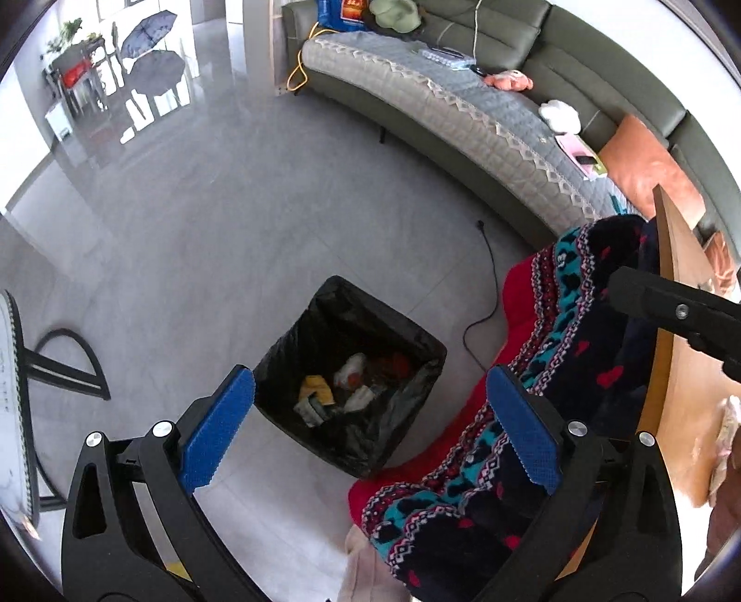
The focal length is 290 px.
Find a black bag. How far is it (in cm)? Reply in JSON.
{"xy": [343, 320], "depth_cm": 67.8}
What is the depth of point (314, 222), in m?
0.95
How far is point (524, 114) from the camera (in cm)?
76.2
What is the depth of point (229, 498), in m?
0.56
